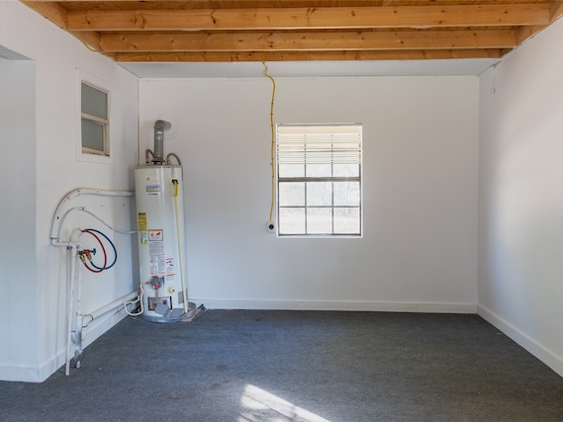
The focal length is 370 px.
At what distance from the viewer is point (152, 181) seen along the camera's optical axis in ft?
11.5

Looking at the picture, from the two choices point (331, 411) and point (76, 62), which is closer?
point (331, 411)

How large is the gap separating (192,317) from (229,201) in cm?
122

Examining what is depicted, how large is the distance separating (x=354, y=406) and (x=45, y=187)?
2453mm

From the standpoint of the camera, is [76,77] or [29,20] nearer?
[29,20]

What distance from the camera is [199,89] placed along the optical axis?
387 centimetres

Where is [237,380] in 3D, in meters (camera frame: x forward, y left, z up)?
(2.46, 0.29, -1.13)

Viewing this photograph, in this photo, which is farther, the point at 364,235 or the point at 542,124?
the point at 364,235

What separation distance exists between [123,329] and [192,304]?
0.71 metres

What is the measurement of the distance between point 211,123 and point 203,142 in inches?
8.7

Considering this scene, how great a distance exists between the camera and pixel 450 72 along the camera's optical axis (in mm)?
3563

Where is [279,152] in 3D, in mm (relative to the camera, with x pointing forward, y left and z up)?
(3924, 18, 622)

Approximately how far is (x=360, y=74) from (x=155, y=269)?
278 centimetres

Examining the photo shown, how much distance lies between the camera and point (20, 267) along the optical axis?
2.51 metres

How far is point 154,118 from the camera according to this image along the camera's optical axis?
3.94m

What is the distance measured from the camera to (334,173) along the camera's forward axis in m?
3.90

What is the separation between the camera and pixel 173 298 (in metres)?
3.61

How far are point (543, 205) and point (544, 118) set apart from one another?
24.8 inches

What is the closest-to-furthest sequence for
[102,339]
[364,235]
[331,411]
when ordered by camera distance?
[331,411] < [102,339] < [364,235]

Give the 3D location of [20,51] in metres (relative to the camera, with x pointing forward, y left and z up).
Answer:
(2.37, 1.63, 1.00)

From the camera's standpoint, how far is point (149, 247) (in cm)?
355

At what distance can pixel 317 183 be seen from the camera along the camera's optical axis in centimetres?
393

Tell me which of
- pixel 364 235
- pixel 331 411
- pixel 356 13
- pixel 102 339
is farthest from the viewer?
pixel 364 235
